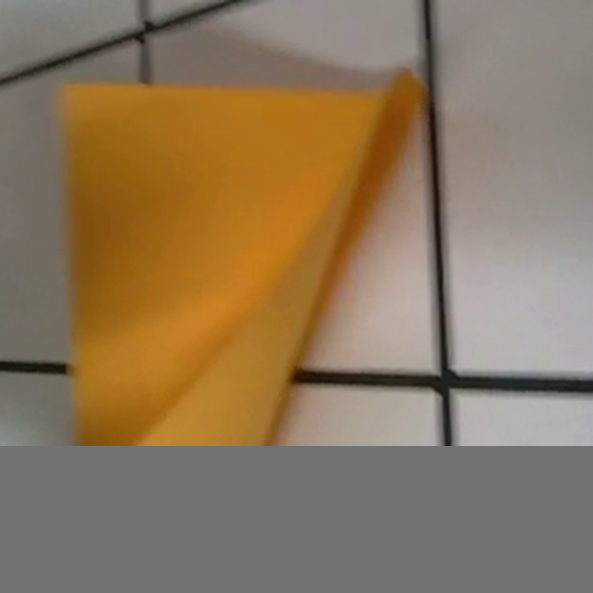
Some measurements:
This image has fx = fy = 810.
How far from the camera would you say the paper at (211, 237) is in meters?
0.217
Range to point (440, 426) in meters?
0.174
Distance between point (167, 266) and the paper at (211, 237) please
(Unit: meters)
0.017
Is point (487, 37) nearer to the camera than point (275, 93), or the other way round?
point (487, 37)
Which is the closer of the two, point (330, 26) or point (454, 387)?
point (454, 387)
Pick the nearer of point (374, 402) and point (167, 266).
point (374, 402)
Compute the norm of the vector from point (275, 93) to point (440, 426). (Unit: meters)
0.091
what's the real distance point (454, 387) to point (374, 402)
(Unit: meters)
0.022
